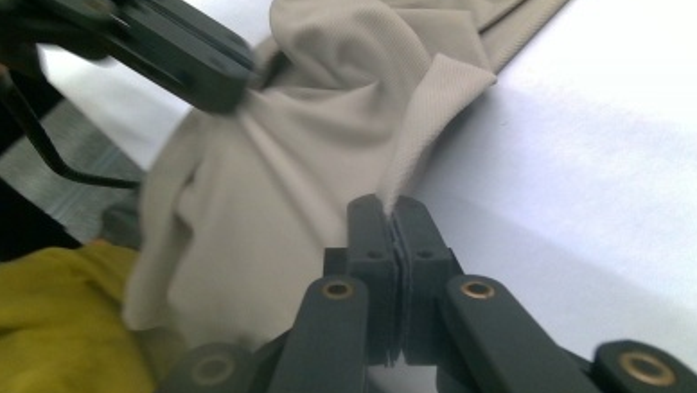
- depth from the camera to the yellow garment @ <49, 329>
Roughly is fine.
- 245 mm
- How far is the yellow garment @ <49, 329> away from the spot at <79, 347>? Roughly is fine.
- 37 mm
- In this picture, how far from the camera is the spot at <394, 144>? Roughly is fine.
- 139 mm
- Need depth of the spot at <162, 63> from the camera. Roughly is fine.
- 139 mm
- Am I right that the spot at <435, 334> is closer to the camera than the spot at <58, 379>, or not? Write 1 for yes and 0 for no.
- 1
